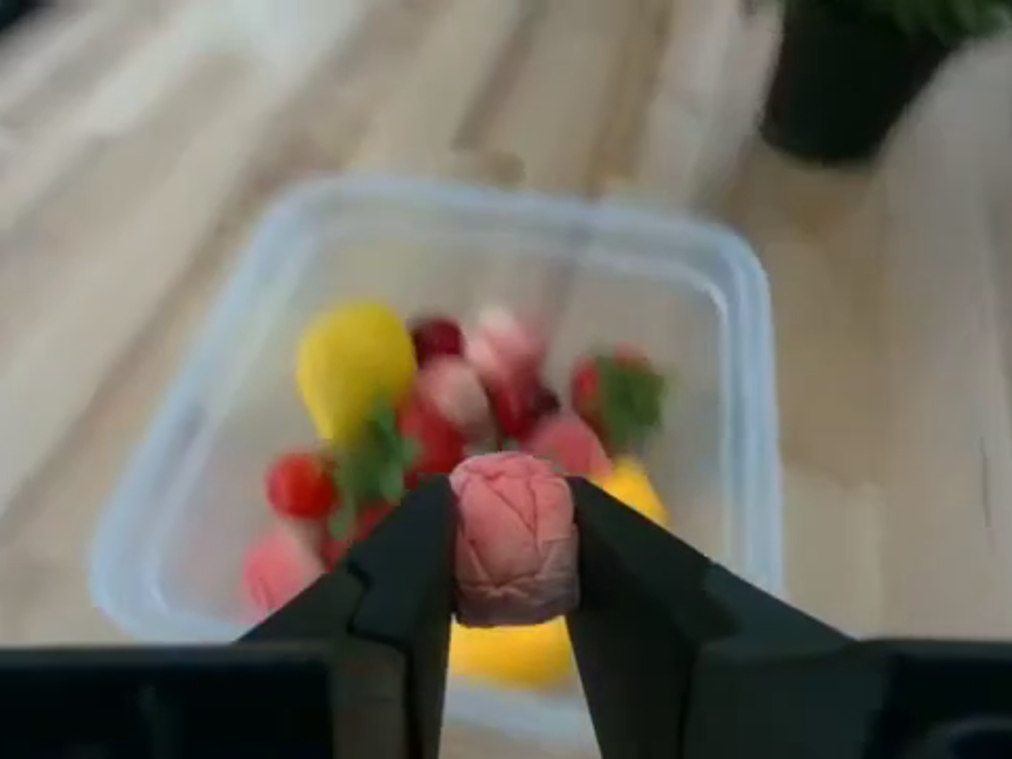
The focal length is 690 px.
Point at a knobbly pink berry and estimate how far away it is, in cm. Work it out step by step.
Pixel: (513, 536)
Edge pixels: (510, 451), (518, 624)
Apparent span = sqrt((518 - 510)^2 + (624 - 451)^2) = 173 px
True span: about 2.5 cm
Depth = focal length * true span / apparent span = 690 * 2.5 / 173 = 10.0 cm
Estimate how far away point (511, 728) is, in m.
0.217
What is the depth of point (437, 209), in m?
0.371
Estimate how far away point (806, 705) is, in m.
0.045
